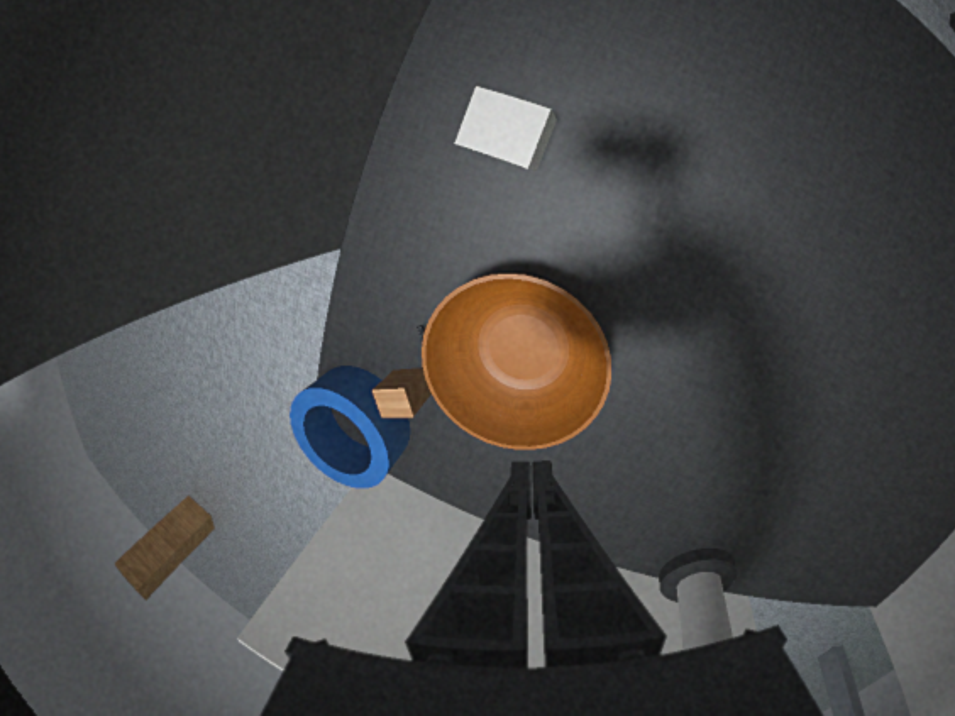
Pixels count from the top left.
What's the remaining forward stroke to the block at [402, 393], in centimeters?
The block at [402, 393]: 14.4 cm.
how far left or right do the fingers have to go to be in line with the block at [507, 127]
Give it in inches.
0.5 in left, more or less.
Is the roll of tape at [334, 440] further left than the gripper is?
yes
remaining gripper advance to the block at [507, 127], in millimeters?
Approx. 101 mm.
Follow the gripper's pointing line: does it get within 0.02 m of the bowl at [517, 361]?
yes
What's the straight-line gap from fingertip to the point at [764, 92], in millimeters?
That's about 287 mm.
